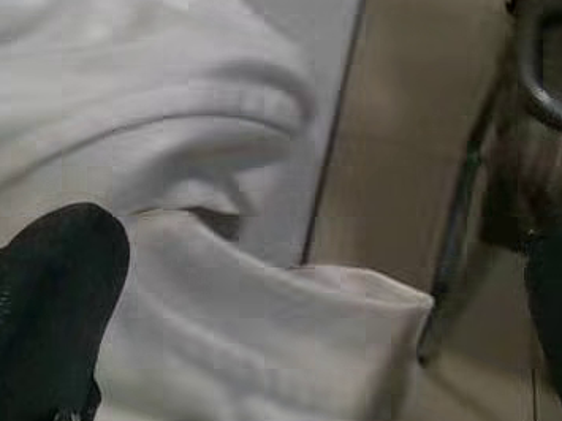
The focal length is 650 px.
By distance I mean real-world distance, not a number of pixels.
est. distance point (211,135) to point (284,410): 6.5 centimetres
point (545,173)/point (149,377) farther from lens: point (545,173)
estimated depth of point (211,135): 15.4 centimetres
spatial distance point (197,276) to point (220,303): 0.8 centimetres
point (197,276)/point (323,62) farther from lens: point (323,62)
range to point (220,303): 14.1 centimetres
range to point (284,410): 13.1 centimetres
